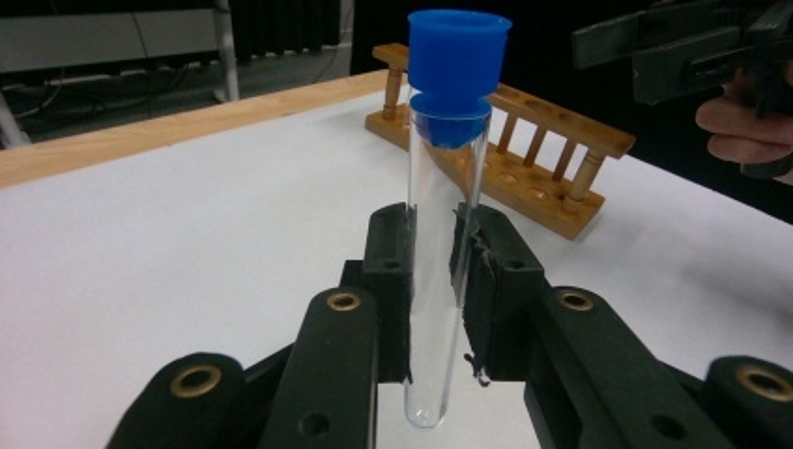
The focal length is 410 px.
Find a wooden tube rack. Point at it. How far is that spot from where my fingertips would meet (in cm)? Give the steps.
Where the fingertips would meet: pixel (431, 252), depth ≈ 11.4 cm
Wooden tube rack: pixel (554, 201), depth ≈ 35.1 cm
Forward = object depth − fingertip depth = 35.1 − 11.4 = 23.7 cm
Right of the fingertips ≈ 12.7 cm
Down from the fingertips ≈ -2.9 cm
Total distance = √(forward² + right² + down²) = √(23.7² + 12.7² + (-2.9)²) = 27.0 cm
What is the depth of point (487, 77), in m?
0.060
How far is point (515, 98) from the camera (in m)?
0.331
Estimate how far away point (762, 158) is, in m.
0.241
